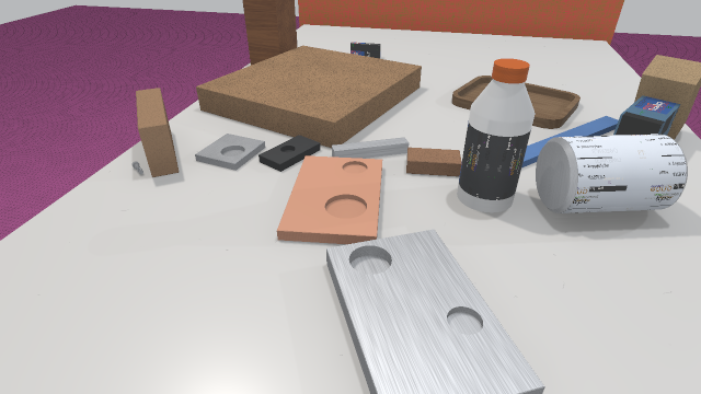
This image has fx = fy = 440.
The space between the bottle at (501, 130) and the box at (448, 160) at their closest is 1.5 cm.
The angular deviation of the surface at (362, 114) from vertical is 0°.
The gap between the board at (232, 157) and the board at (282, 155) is 1.4 cm.
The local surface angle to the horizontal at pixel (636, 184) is 75°.
